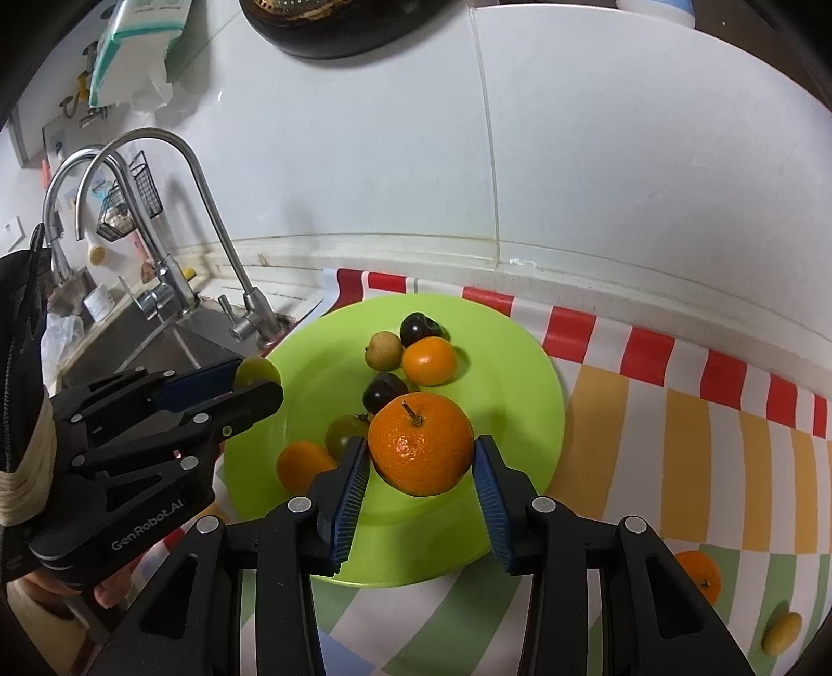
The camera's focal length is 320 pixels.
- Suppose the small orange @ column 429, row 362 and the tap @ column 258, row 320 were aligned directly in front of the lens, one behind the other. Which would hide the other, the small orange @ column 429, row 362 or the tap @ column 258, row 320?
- The small orange.
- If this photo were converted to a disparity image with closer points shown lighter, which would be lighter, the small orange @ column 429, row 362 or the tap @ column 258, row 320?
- The small orange.
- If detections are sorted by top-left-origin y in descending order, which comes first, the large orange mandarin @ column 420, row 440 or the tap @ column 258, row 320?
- The large orange mandarin.
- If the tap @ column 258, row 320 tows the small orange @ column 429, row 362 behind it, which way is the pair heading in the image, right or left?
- Left.
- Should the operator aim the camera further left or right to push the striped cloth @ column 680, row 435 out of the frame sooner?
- Left.
